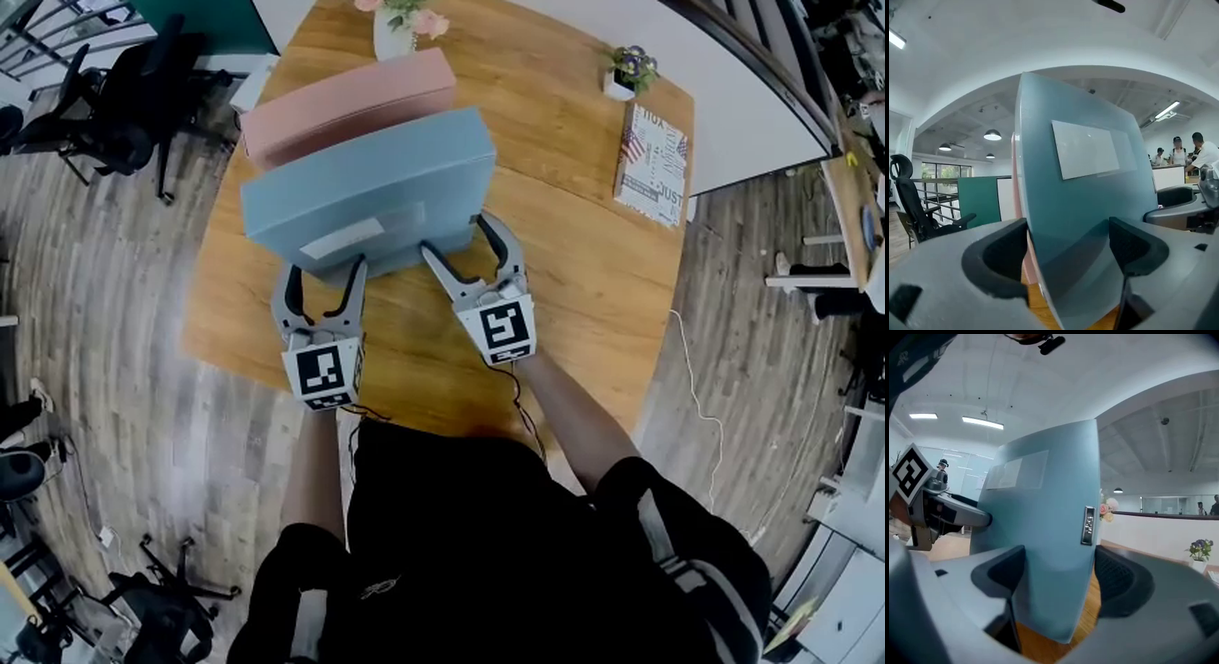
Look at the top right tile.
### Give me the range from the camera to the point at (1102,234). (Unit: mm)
About 98 millimeters.

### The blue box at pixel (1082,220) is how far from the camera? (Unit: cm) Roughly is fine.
About 10 centimeters.

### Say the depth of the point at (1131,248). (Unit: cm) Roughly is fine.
About 6 centimeters.

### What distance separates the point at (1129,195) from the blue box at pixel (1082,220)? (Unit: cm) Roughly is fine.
About 8 centimeters.

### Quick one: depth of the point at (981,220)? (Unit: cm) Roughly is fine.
About 93 centimeters.

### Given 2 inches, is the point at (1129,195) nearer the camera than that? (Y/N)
N.

